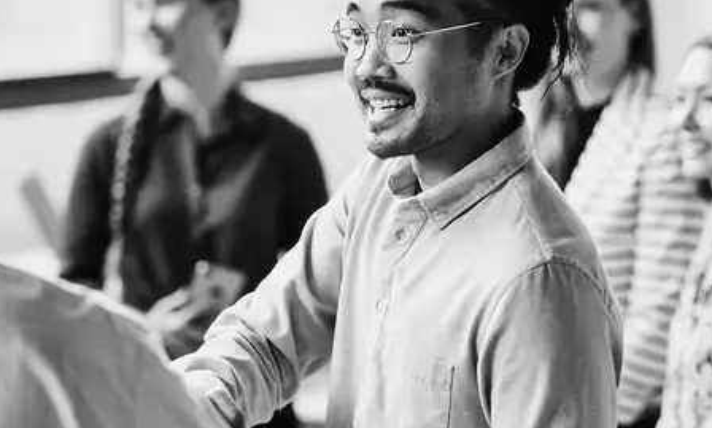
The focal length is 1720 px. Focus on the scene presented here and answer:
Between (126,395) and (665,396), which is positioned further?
(665,396)

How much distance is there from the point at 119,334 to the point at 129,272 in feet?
5.82

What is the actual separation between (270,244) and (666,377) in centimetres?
77

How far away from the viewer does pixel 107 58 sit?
4.01m

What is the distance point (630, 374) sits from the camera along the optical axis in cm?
274

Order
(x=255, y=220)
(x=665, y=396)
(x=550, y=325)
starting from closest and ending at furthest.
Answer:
(x=550, y=325), (x=665, y=396), (x=255, y=220)

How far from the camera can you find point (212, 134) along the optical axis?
301 cm

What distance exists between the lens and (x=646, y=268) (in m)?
2.79

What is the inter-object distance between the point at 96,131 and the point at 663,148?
3.20 feet

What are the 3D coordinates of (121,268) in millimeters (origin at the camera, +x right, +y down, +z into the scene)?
(-407, 94, 3010)

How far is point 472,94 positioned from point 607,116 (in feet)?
4.55

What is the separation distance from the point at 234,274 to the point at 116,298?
23 centimetres

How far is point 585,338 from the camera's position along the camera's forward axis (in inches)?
59.7

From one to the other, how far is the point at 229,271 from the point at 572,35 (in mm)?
1273

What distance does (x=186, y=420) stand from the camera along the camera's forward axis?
128 cm

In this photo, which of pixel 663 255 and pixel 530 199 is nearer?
pixel 530 199

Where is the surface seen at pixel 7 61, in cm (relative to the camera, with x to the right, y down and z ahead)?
(-76, -33, 376)

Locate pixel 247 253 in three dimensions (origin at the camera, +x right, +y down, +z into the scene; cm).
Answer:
(-19, 7, 296)

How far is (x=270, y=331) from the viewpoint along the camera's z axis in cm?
179

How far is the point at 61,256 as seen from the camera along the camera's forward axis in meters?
3.04

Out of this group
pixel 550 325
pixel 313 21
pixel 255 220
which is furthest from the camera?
pixel 313 21

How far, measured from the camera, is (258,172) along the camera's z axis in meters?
2.96

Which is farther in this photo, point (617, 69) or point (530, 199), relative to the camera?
point (617, 69)
